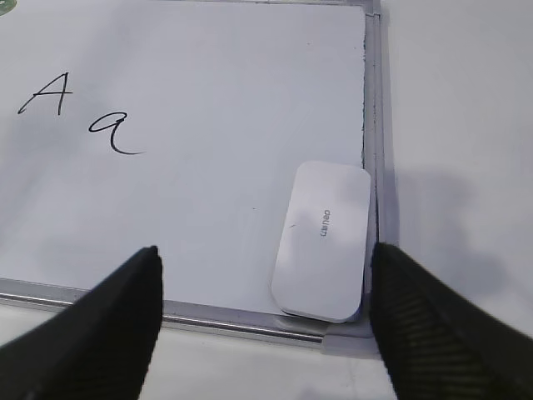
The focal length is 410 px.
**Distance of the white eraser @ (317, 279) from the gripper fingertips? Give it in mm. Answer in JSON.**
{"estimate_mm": 177}

